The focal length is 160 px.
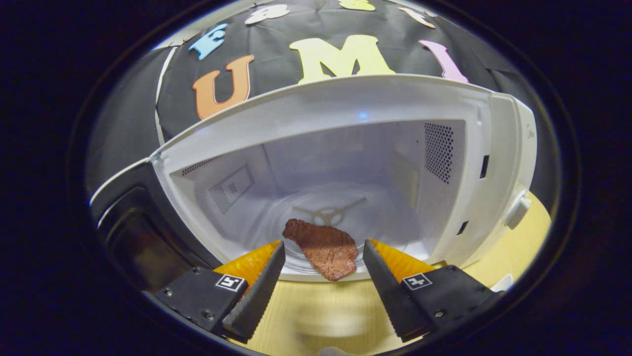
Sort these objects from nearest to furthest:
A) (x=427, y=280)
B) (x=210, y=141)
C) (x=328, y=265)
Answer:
(x=427, y=280), (x=210, y=141), (x=328, y=265)

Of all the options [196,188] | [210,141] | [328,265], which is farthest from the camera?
[328,265]

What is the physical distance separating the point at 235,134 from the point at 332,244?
0.600 ft

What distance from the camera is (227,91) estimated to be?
0.441 m

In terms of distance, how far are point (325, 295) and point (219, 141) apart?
23.5 centimetres

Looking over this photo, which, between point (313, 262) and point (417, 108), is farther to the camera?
point (313, 262)

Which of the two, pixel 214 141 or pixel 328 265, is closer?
pixel 214 141

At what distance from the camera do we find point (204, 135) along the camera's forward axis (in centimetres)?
8.2

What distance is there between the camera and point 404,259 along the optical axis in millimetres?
91

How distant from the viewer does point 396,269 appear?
0.081m

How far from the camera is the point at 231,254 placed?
15.9 cm

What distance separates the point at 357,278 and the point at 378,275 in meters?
0.100

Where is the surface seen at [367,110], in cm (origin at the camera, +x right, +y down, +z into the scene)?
(2.4, -4.0, 6.8)

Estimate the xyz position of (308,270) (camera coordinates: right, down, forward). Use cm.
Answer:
(-1.3, 12.9, 17.2)

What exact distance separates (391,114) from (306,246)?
201 mm

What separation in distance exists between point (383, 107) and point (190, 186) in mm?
182

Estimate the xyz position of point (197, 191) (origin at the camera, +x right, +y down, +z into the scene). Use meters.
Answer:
(-0.133, 0.013, 0.137)

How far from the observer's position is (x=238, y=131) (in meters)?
0.079

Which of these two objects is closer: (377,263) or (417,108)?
(417,108)

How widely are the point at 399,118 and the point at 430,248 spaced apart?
177 mm

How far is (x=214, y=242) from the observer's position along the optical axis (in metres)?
0.137

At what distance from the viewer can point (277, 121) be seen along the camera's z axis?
0.075 metres

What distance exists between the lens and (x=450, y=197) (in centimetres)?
11.1
